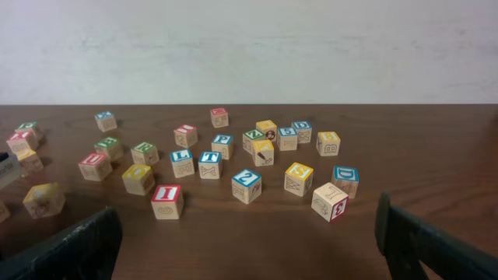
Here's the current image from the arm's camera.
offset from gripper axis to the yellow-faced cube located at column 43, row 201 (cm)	left 25.3, down 12.8
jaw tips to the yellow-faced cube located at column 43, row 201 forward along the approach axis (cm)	17.6
